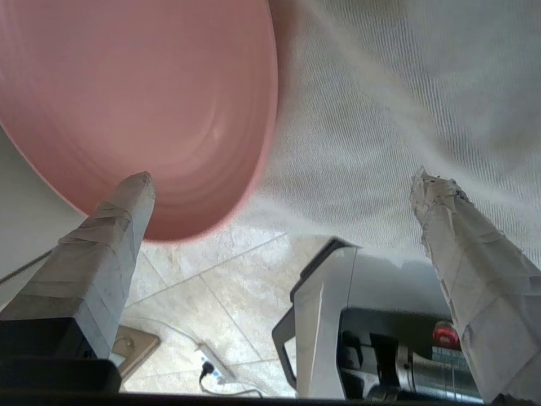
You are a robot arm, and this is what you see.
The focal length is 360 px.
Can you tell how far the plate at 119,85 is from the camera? 20 centimeters.
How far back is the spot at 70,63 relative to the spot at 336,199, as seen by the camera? 5 centimeters.
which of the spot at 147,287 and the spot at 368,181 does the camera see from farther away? The spot at 147,287.
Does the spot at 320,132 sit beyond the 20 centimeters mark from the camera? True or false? False.
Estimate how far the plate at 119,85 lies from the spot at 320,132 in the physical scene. 13 centimeters.
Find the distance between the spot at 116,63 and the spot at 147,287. 112 centimeters.
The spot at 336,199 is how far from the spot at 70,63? 17 centimeters.
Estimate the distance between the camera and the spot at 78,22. 19 centimeters.
